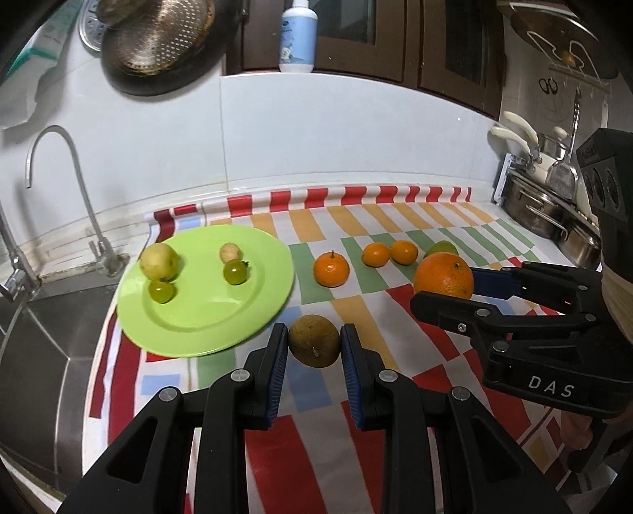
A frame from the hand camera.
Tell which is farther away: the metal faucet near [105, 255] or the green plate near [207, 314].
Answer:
the metal faucet
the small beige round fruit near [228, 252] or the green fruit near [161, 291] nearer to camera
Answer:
the green fruit
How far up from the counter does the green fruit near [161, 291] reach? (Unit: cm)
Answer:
2.8 cm
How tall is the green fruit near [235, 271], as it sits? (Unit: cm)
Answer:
2.7 cm
